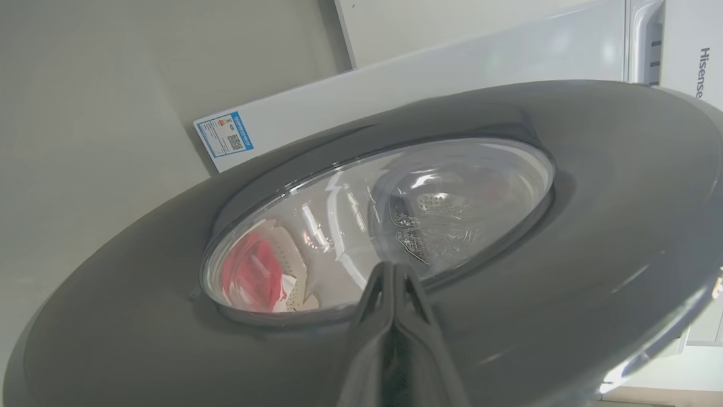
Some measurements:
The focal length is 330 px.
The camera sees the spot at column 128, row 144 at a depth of 55.1 cm.
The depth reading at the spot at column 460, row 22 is 85.9 cm.
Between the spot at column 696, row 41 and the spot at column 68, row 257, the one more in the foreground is the spot at column 696, row 41.
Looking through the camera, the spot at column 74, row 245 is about 46.3 cm away.
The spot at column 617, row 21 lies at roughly 34.5 cm from the camera.
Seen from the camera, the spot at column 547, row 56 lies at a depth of 39.3 cm.
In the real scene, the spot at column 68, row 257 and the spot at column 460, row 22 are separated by 93.2 cm, point to point.
